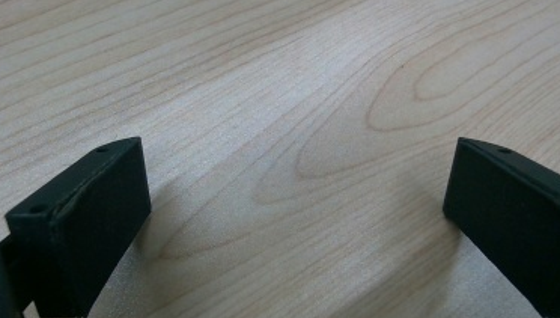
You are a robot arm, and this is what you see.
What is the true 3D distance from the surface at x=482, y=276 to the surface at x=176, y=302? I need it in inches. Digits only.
3.8
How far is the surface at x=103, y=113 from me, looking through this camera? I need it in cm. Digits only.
12.5
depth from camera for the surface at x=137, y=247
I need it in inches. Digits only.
3.8
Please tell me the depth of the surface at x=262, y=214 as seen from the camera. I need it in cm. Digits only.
11.5
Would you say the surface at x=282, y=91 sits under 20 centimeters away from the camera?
Yep.
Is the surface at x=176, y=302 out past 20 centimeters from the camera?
Nope.
